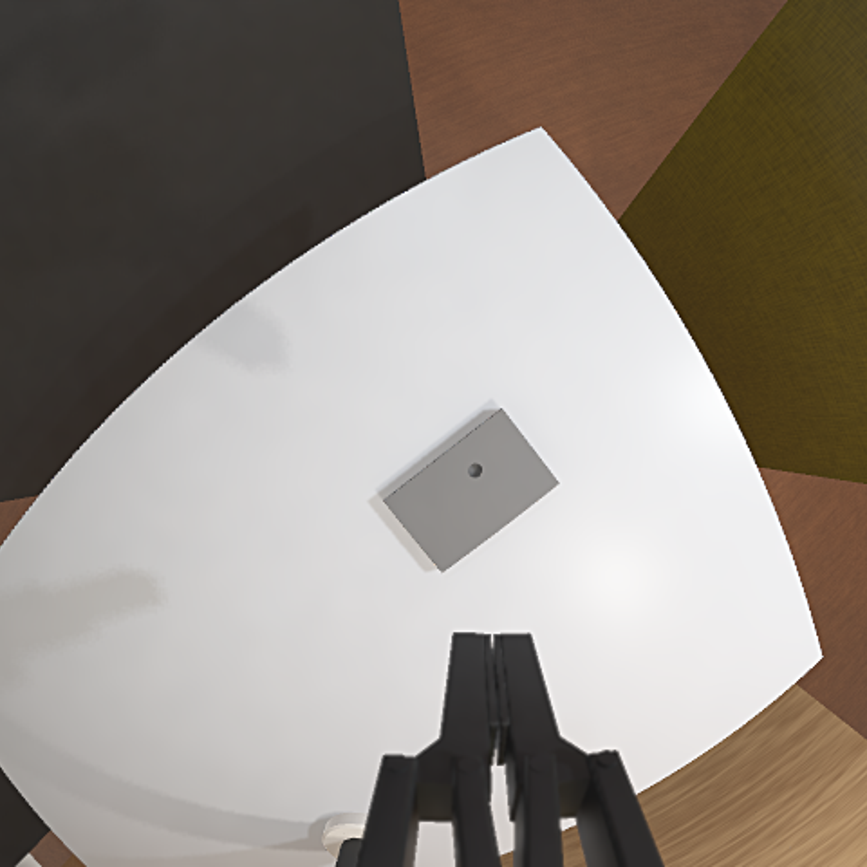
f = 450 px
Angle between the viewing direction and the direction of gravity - 4 degrees
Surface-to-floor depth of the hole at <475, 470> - 0.2 inches
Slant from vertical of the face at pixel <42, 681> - 90 degrees
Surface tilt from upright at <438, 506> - 90 degrees
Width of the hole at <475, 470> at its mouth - 0.4 inches
